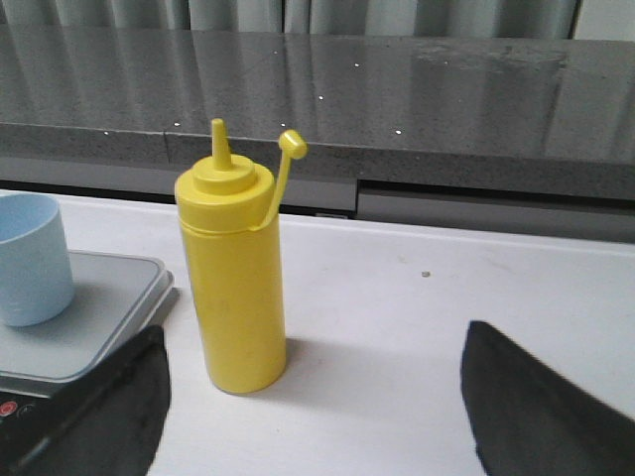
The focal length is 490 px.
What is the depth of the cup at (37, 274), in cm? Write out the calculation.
Real size ≈ 9.8 cm
Opposite edges: (37, 194), (37, 322)
Size in the image = 322 − 194 = 128 px
Distance from the camera = focal length × real size ÷ size in the image = 490 × 9.8 ÷ 128 = 37.5 cm
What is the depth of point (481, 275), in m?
0.481
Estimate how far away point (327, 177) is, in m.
0.569
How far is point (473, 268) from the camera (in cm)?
49.1
